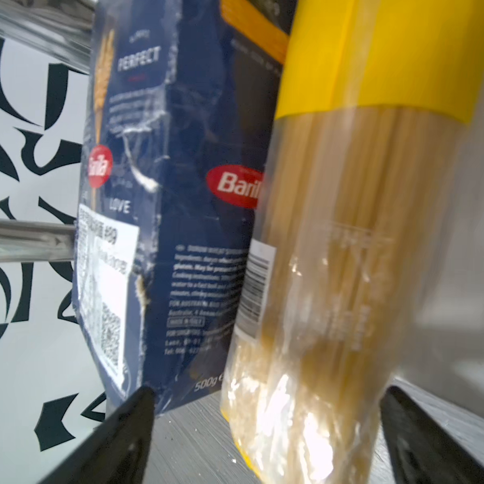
1. which direction does the wide blue Barilla pack near (186, 59) need to be dragged to reach the yellow pasta package near (382, 79), right or left?
right
2. Is 6 cm forward too far, in the sense that the gripper's fingertips would go past the wide blue Barilla pack near (186, 59)? Yes or no?
Yes
3. If the camera-carrying gripper advances 1 cm, do the fingertips stop short of the point even with the yellow pasta package near (382, 79)? Yes or no?
Yes
